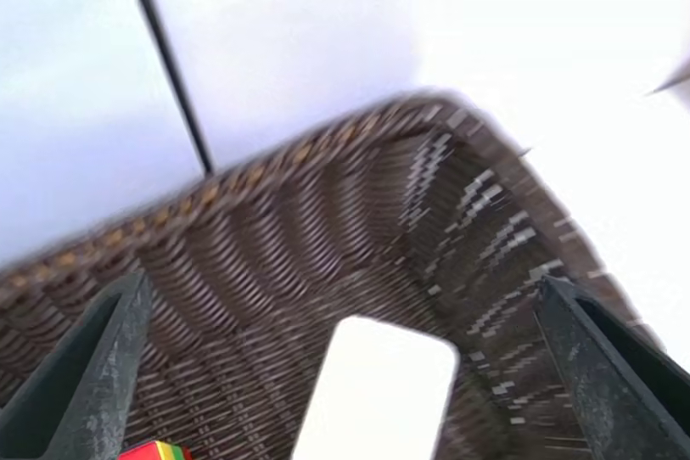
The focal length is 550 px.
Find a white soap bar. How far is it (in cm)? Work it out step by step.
Pixel: (370, 429)
Edges: (312, 397), (438, 435)
Size in the image = sqrt((438 - 312)^2 + (435 - 397)^2) = 132 px
Actual size ≈ 6.0 cm
Depth = focal length * actual size / size in the image = 550 * 6.0 / 132 = 25.0 cm
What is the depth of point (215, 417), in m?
0.293
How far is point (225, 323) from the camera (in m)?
0.297
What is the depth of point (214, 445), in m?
0.288
